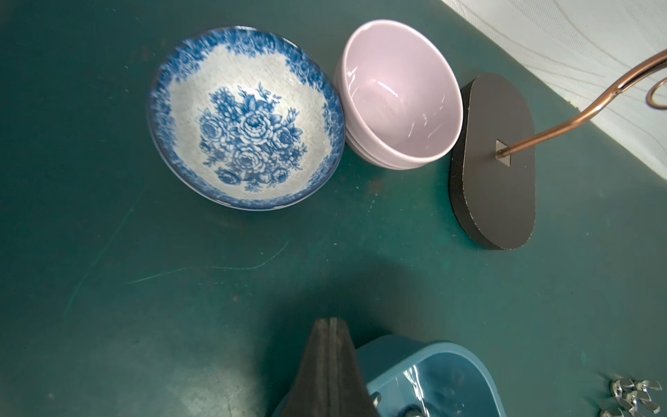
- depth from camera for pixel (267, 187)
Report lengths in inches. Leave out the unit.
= 6.8
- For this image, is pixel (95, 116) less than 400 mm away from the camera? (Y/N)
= Y
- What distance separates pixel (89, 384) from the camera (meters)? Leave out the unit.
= 0.136
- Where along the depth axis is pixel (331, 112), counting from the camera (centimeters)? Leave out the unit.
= 16.9
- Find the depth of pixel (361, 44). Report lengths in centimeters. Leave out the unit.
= 18.8
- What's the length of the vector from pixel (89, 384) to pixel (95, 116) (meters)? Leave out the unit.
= 0.159
